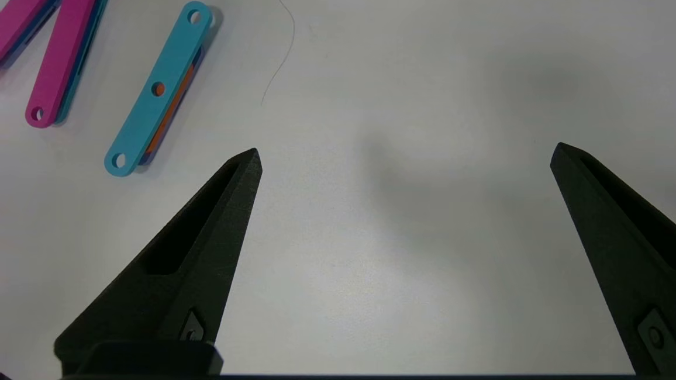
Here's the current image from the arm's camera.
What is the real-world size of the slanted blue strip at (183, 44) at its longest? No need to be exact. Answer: About 5 in, I think.
